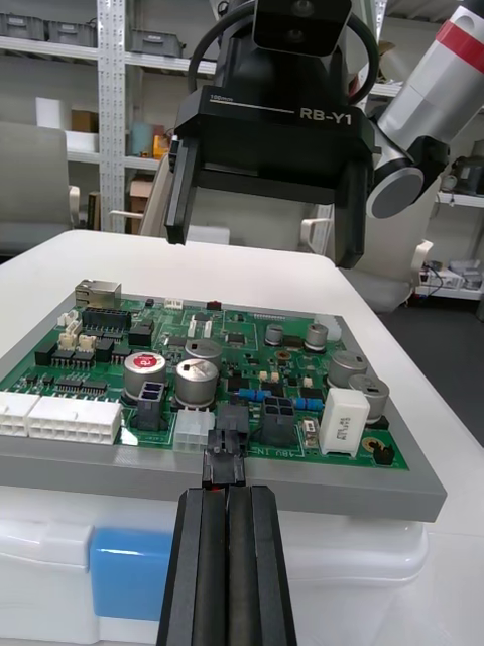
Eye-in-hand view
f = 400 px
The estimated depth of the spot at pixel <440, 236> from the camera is 11 feet.
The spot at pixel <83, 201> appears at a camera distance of 10 feet.
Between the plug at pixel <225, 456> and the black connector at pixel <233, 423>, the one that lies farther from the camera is the black connector.
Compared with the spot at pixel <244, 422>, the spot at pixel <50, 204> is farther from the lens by 7 feet.
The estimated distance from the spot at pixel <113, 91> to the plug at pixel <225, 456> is 10 feet.
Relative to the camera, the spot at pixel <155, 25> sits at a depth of 9 feet.
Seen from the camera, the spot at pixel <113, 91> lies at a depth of 8 feet.
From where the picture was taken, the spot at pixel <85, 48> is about 8 feet away.
